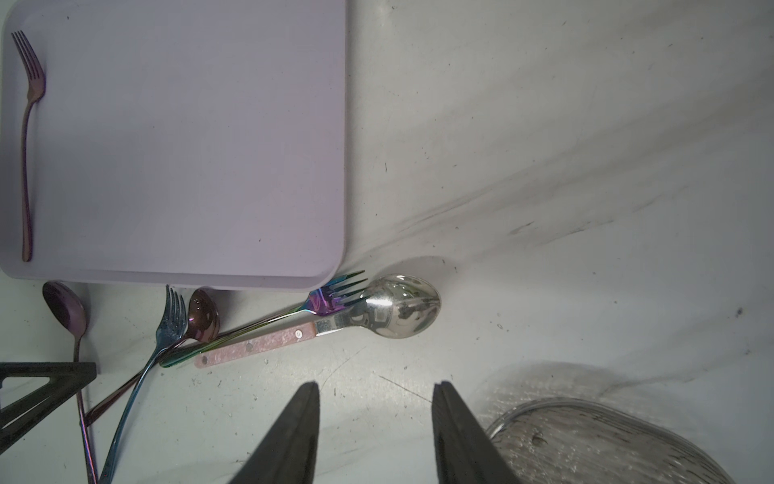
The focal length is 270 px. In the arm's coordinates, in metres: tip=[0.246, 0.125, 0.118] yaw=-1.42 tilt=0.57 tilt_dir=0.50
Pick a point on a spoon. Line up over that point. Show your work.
Spoon: at (401, 306)
Going straight down, the gripper lands at: (407, 334)
Gap right in the image ~ -0.003 m
Gap up in the image ~ 0.018 m
Image right, in the arm's axes = (cos(yaw), sin(yaw)) = (cos(-1.42), sin(-1.42)) = (0.150, -0.989)
Image up, in the arm's axes = (-sin(yaw), cos(yaw)) = (0.989, 0.150)
Move = gap right * image right + gap up * image up = -0.003 * (0.150, -0.989) + 0.018 * (0.989, 0.150) = (0.017, 0.006) m
New position = tip + move = (0.246, 0.125) + (0.017, 0.006) = (0.263, 0.131) m
Distance to move = sqrt(0.017**2 + 0.006**2) = 0.018 m
Lined up before the move (within 0.02 m)? 0.018 < 0.02, so yes
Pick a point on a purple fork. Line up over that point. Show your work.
Purple fork: at (329, 299)
Going straight down, the gripper lands at: (407, 334)
Gap right in the image ~ -0.060 m
Gap up in the image ~ 0.016 m
Image right, in the arm's axes = (cos(yaw), sin(yaw)) = (cos(-1.42), sin(-1.42)) = (0.150, -0.989)
Image up, in the arm's axes = (-sin(yaw), cos(yaw)) = (0.989, 0.150)
Move = gap right * image right + gap up * image up = -0.060 * (0.150, -0.989) + 0.016 * (0.989, 0.150) = (0.007, 0.062) m
New position = tip + move = (0.246, 0.125) + (0.007, 0.062) = (0.253, 0.187) m
Distance to move = sqrt(0.007**2 + 0.062**2) = 0.062 m
Lined up before the move (within 0.02 m)? 0.062 >= 0.02, so no
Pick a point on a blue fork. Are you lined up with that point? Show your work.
Blue fork: at (173, 326)
Going straight down, the gripper lands at: (407, 334)
Gap right in the image ~ -0.201 m
Gap up in the image ~ -0.010 m (measured parallel to the ground, though from here the point appears above the landing spot)
Image right, in the arm's axes = (cos(yaw), sin(yaw)) = (cos(-1.42), sin(-1.42)) = (0.150, -0.989)
Image up, in the arm's axes = (-sin(yaw), cos(yaw)) = (0.989, 0.150)
Move = gap right * image right + gap up * image up = -0.201 * (0.150, -0.989) + (-0.010) * (0.989, 0.150) = (-0.040, 0.197) m
New position = tip + move = (0.246, 0.125) + (-0.040, 0.197) = (0.206, 0.322) m
Distance to move = sqrt((-0.040)**2 + 0.197**2) = 0.201 m
Lined up (within 0.02 m)? 0.201 >= 0.02, so no
